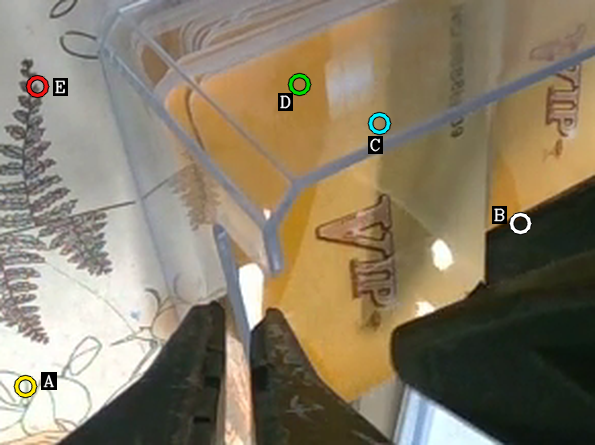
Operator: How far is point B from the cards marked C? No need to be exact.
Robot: The distance from point B to the cards marked C is 46 mm.
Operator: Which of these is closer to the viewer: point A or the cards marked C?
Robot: Comparing how far point A and the cards marked C are from the camera, the nearer is the cards marked C.
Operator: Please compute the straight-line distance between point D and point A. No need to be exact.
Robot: In the real scene, point D and point A are separated by 89 mm, point to point.
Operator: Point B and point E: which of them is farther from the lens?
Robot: Of point B and point E, the more remote from the camera is point B.
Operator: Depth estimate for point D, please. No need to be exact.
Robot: Seen from the camera, point D lies at a depth of 140 mm.
